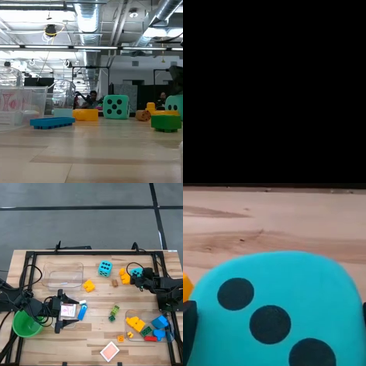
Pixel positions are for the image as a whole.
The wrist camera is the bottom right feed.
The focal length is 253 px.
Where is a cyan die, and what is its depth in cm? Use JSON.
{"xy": [276, 326], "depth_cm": 9.6}
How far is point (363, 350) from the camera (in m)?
0.089
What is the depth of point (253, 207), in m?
0.264
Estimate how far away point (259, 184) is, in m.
0.279
